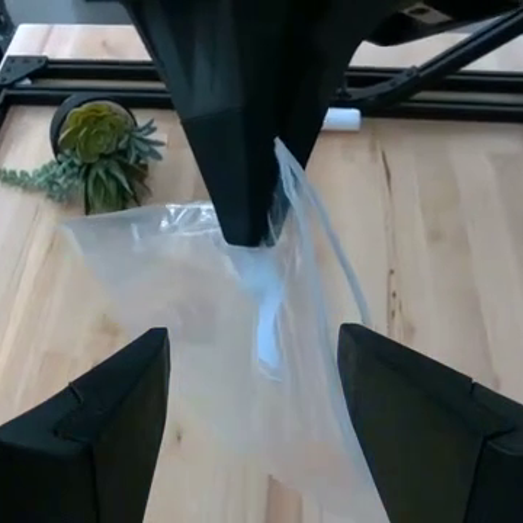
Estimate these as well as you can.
Query: How far is the plastic bag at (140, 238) beyond where the jaws currently end, along the gripper axis?
(A) 41cm (B) 160cm (C) 81cm
Result: A
Query: Which way is the plastic bag from the gripper, left or right?
(A) right (B) left
Result: B
